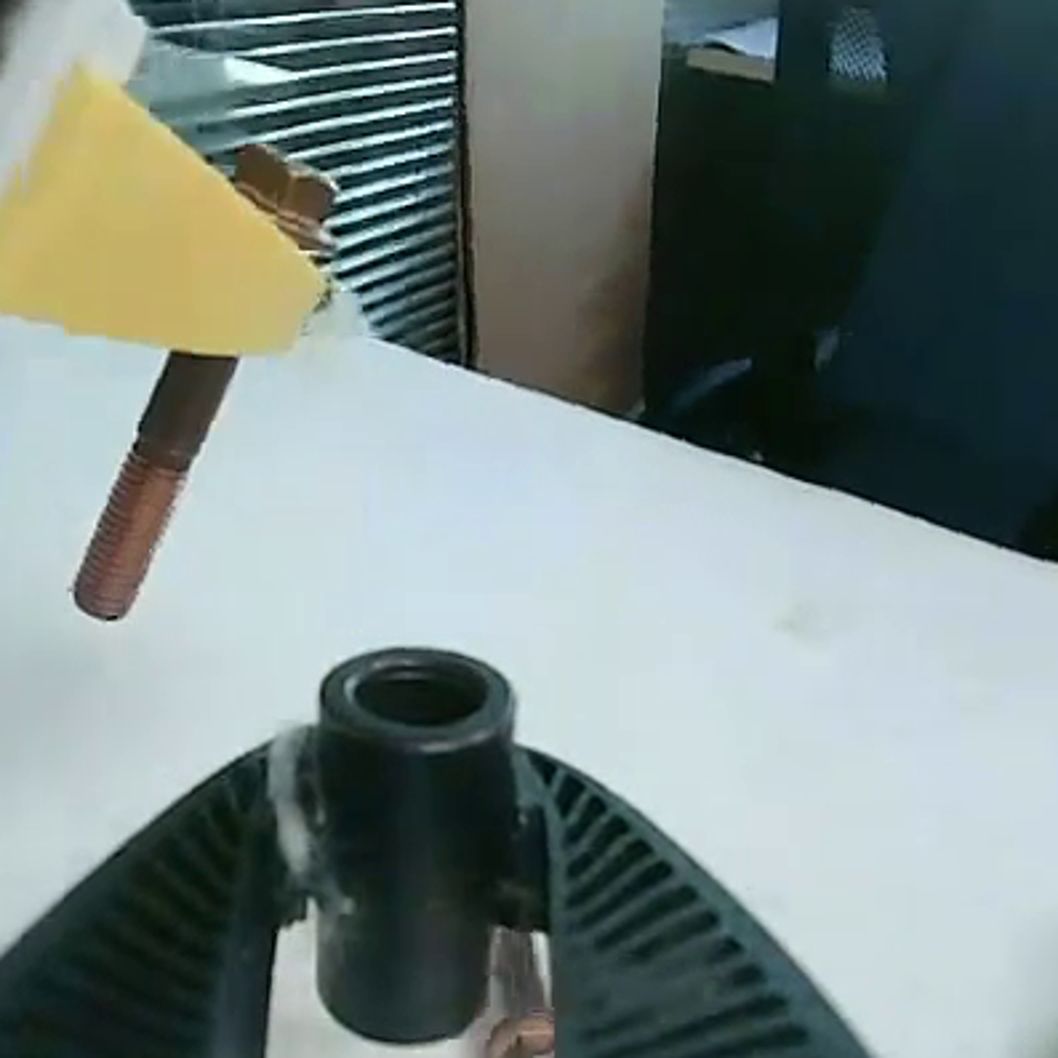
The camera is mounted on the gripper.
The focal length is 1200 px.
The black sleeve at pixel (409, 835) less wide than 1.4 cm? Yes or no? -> No
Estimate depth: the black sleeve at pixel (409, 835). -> I'd estimate 11.4 cm.
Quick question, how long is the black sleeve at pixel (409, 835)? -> Best guess, 4.1 cm.
